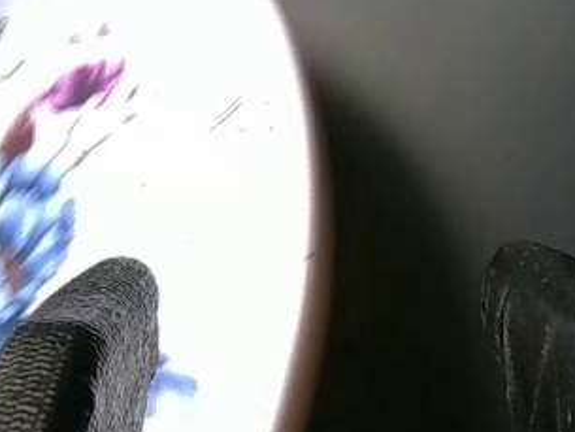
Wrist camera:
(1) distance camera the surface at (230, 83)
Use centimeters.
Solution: 17.1 centimeters
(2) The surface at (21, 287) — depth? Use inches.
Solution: 7.5 inches
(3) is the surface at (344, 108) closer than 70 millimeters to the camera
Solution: Nope
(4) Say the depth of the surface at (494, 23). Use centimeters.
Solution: 15.5 centimeters
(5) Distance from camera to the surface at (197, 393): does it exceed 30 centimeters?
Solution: Nope
